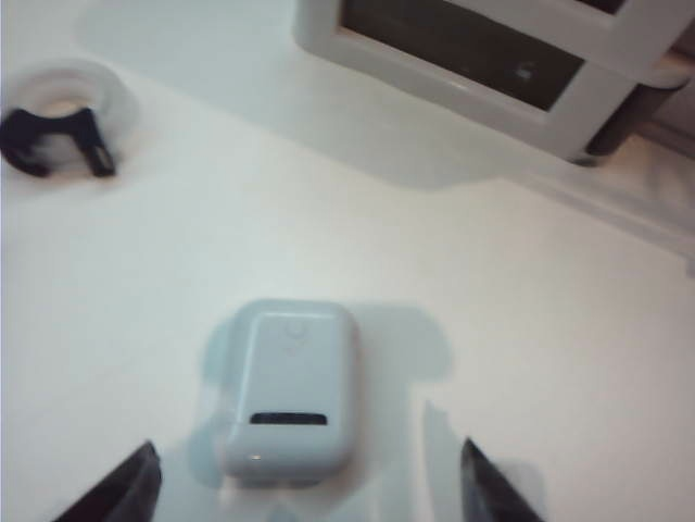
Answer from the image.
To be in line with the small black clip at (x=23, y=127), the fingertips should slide 10.9cm to the left.
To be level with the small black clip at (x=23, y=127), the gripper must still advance 11.0cm.
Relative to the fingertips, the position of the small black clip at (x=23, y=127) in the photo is higher.
